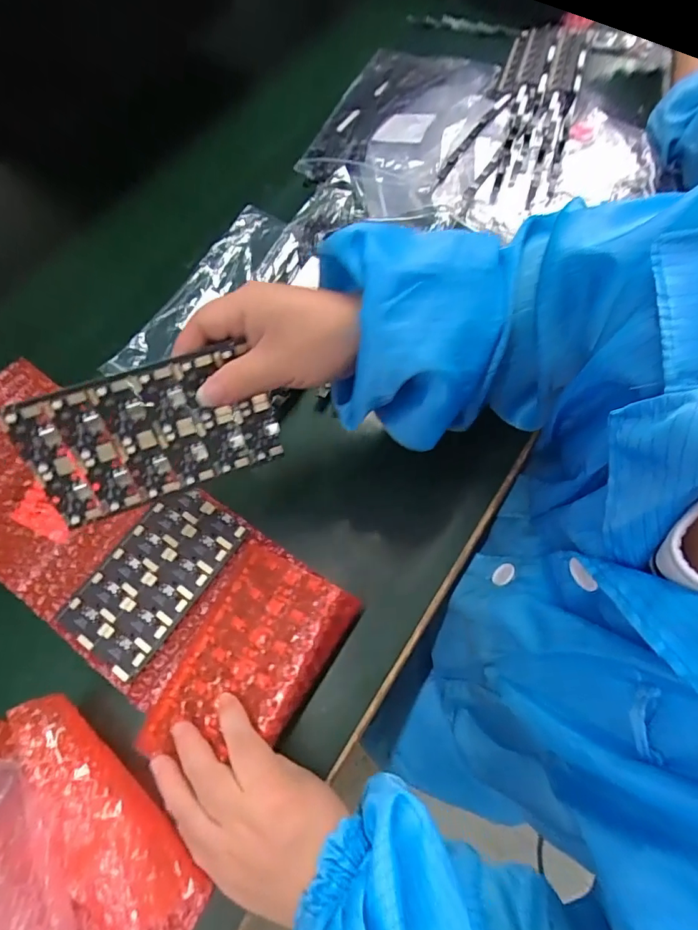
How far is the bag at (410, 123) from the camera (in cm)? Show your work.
Endpoints: (473, 60), (371, 217)
True size ≈ 21.0 cm
Size in the image = √((473 − 371)² + (217 − 60)²) = 187 px
Focal length ≈ 480 px
Distance from the camera = focal length × true size / size in the image = 480 × 21.0 / 187 = 53.9 cm
